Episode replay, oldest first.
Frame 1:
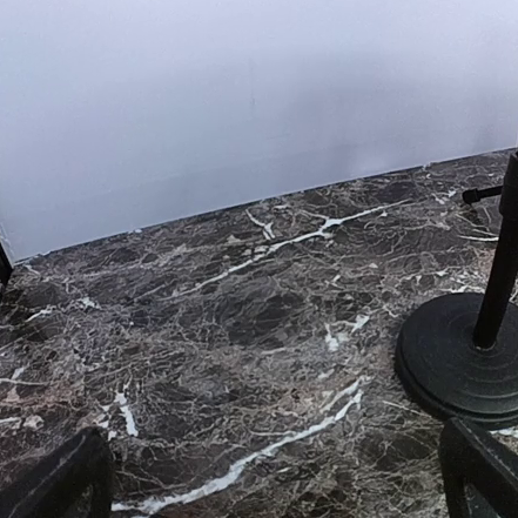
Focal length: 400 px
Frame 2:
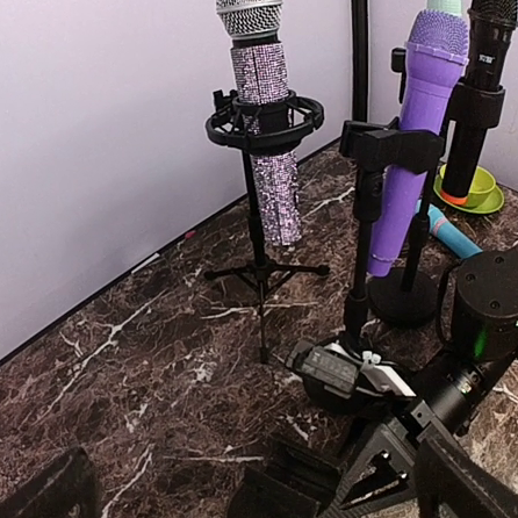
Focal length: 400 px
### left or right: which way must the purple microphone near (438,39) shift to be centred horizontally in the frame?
left

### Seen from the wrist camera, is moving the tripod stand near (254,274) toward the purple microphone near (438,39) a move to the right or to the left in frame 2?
right

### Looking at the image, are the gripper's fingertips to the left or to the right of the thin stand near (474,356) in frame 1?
left

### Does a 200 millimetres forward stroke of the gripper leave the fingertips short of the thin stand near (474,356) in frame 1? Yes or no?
no

